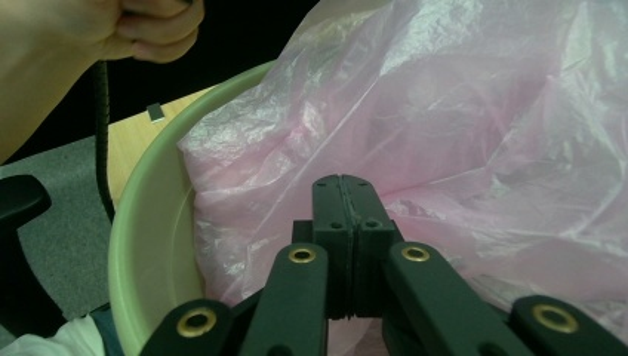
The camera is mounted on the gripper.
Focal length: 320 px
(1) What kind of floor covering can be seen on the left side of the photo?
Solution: Grey carpet
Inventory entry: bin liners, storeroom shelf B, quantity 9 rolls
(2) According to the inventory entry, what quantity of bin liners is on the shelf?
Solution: 9 rolls
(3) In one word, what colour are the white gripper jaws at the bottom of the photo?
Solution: Black
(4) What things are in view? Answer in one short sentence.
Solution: A pale green bin, a pinkish translucent plastic bag, a black gripper, and part of a person's hand and arm are in view.
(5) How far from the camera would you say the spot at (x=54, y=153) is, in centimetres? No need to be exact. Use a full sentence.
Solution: The camera sees the spot at (x=54, y=153) at a depth of 143 centimetres.
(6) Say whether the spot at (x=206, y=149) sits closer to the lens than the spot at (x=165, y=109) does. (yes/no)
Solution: yes
